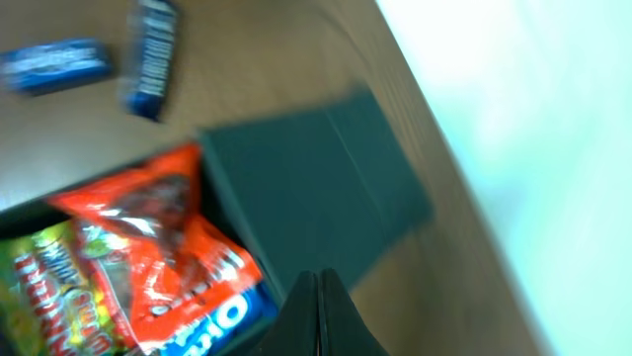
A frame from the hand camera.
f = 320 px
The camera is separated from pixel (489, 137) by forty-two centimetres.
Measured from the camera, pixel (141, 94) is thirty-two centimetres away.
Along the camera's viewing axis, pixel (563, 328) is forty-three centimetres out.
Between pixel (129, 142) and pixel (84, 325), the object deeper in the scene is pixel (129, 142).
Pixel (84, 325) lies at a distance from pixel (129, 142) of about seventeen centimetres.
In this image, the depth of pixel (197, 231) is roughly twenty-nine centimetres.
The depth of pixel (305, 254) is thirty centimetres.
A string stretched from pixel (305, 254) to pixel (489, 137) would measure twenty-nine centimetres.
